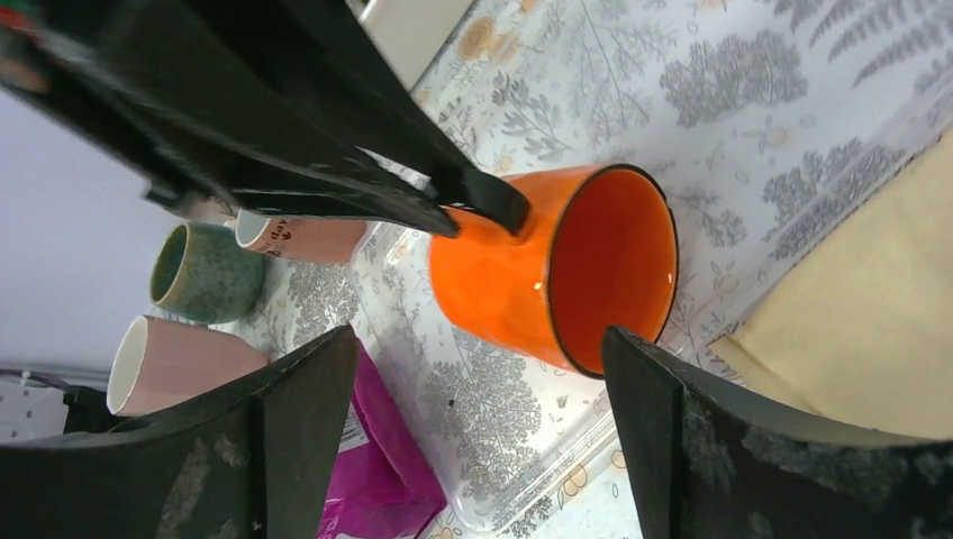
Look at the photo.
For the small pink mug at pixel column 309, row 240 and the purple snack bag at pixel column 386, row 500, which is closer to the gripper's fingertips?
the purple snack bag
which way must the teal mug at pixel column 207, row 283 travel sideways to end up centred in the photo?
right
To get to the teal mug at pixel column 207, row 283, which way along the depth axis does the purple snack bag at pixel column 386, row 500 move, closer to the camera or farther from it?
farther
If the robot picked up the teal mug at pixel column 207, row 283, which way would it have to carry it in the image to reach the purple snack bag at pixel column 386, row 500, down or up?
down
